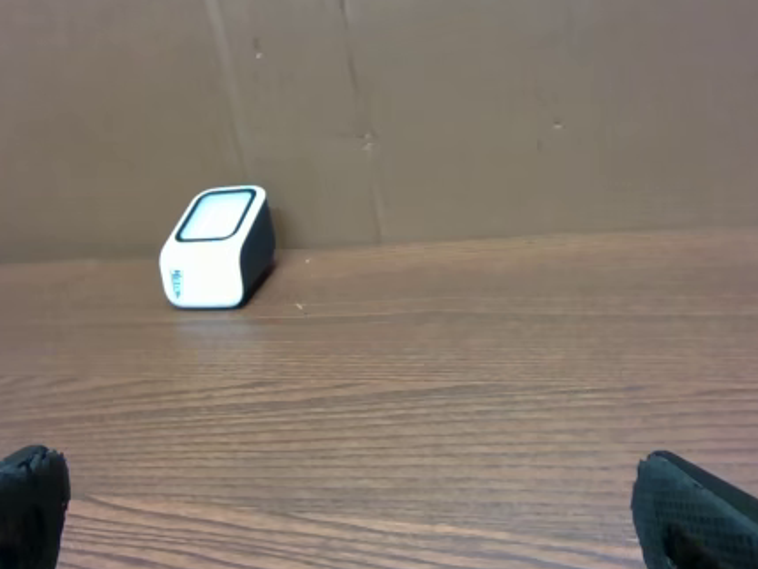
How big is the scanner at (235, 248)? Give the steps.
Actual size ≈ 11.6 cm
Edges: (163, 248), (276, 248)
Size in the image = 276 - 163 = 113 px
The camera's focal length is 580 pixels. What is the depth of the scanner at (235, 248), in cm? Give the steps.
Depth = focal length × actual size / size in the image = 580 × 11.6 / 113 = 59.5 cm
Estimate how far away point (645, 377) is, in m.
0.383
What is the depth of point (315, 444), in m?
0.377
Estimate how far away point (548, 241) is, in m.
0.596
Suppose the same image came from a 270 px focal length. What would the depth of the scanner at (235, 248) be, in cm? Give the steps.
Depth = focal length × actual size / size in the image = 270 × 11.6 / 113 = 27.7 cm
